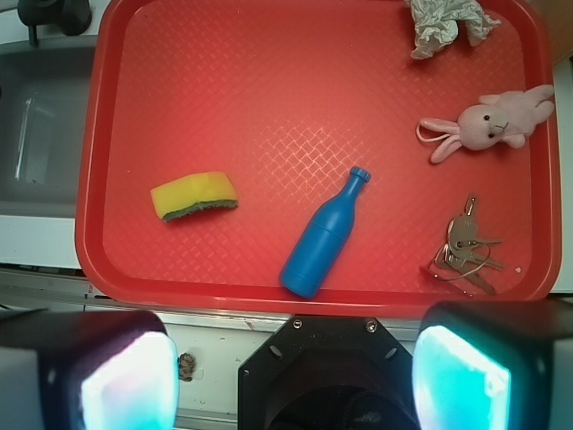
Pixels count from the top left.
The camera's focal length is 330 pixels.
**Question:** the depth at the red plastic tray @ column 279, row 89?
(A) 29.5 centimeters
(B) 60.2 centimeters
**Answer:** A

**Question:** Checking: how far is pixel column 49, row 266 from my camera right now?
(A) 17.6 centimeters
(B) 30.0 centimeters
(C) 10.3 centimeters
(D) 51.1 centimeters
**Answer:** B

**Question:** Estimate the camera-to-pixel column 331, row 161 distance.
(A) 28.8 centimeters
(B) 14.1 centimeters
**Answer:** A

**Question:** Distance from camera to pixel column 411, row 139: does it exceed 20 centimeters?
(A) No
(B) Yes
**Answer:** B

